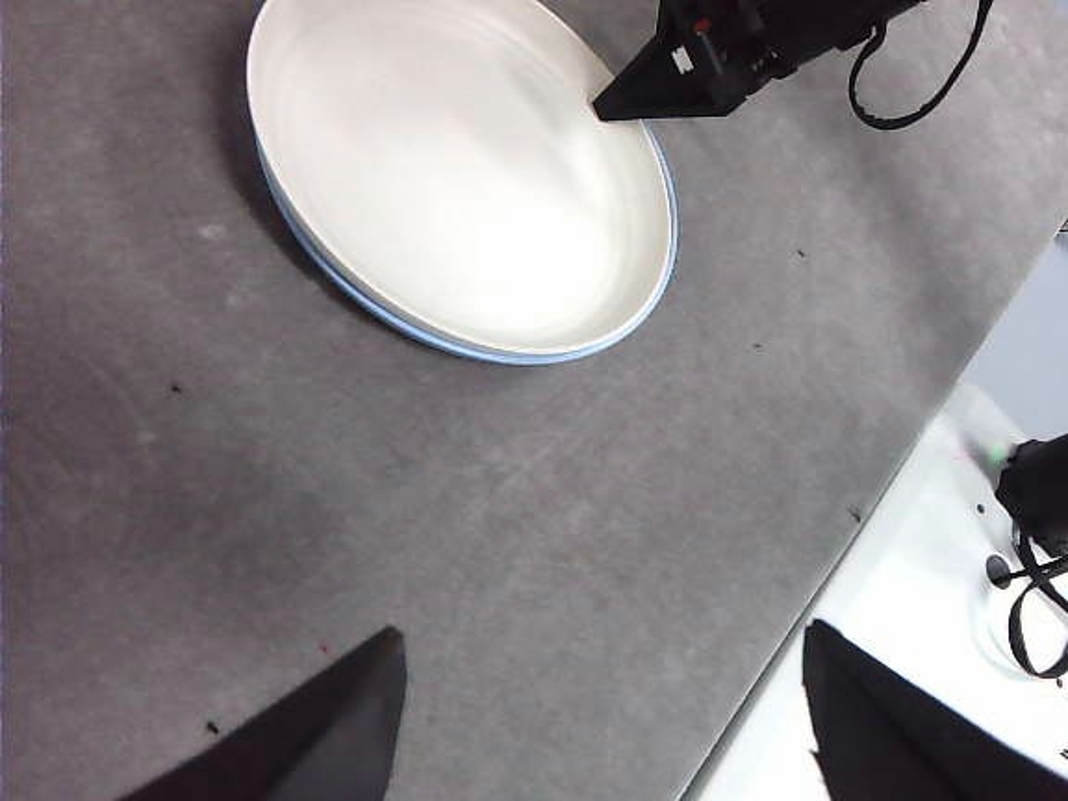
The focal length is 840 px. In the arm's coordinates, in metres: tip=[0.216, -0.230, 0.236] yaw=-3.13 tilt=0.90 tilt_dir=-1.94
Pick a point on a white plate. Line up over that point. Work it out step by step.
White plate: pixel (447, 171)
Where the gripper would land: (360, 775)
Gap right in the picture ~ 0.005 m
Gap up in the picture ~ 0.267 m
Picture right, in the arm's axes = (cos(yaw), sin(yaw)) = (cos(-3.13), sin(-3.13)) = (-1.000, -0.012)
Picture up, in the arm's axes = (-sin(yaw), cos(yaw)) = (0.012, -1.000)
Move = gap right * picture right + gap up * picture up = 0.005 * (-1.000, -0.012) + 0.267 * (0.012, -1.000) = (-0.002, -0.267) m
Target = tip + move = (0.216, -0.230) + (-0.002, -0.267) = (0.214, -0.497) m
Length of the move = sqrt((-0.002)**2 + (-0.267)**2) = 0.267 m
Lined up already (within 0.02 m)? 0.267 >= 0.02, so no
